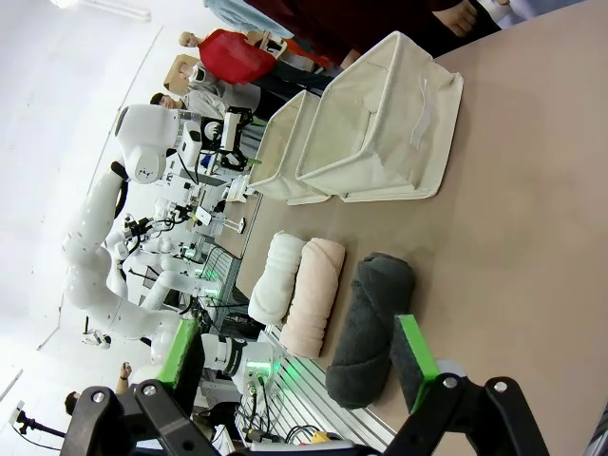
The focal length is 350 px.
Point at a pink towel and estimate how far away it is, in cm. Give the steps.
Location: (302, 332)
Opposite edges: (297, 356), (327, 241)
Apparent span = sqrt((327 - 297)^2 + (356 - 241)^2) = 119 px
Physical span ≈ 21.2 cm
Distance = focal length * physical span / apparent span = 350 * 21.2 / 119 = 62.4 cm
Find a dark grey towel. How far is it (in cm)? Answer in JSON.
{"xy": [383, 284], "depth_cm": 41.8}
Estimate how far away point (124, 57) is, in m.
3.918
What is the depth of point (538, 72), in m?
0.336
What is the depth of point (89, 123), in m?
3.869
